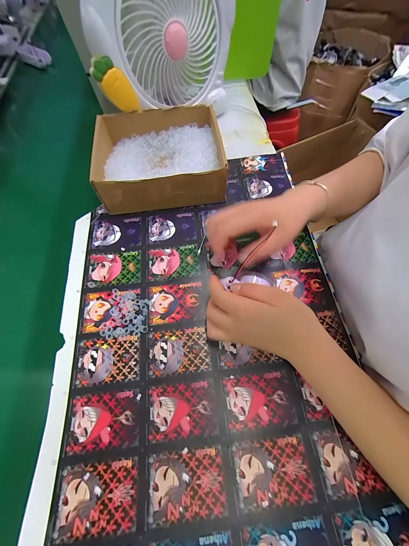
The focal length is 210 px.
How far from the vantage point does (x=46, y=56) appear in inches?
23.76

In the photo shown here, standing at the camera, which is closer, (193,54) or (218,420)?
(218,420)

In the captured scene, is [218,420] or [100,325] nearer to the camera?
[218,420]

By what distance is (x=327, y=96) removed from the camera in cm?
109.8

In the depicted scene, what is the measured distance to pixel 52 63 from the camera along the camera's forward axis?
61.3 cm

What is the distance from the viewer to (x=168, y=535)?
8.15 inches

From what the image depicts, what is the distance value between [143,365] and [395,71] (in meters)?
1.593

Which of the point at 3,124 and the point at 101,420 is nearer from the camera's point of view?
the point at 101,420

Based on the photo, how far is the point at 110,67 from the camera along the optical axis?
0.339 metres

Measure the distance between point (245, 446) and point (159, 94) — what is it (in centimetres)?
63.8

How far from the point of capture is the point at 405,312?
0.180m

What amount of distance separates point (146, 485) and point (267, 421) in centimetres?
14.6

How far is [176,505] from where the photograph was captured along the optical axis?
0.710 ft

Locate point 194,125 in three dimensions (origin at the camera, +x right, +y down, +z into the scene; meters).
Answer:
(-0.020, -0.281, 0.412)

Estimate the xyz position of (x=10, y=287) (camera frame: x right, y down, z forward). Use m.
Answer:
(-0.706, 0.053, 0.779)

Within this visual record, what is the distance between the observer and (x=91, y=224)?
365 mm

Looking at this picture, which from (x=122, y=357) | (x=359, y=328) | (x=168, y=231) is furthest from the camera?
(x=168, y=231)

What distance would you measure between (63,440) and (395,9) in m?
2.336

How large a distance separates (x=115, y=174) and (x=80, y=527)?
0.453m

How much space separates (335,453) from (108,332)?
303 millimetres

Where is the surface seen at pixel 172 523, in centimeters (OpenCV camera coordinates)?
(-3.2, 24.9, 21.0)

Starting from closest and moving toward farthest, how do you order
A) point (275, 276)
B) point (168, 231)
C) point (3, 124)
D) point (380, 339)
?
point (380, 339), point (275, 276), point (168, 231), point (3, 124)

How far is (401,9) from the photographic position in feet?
4.067
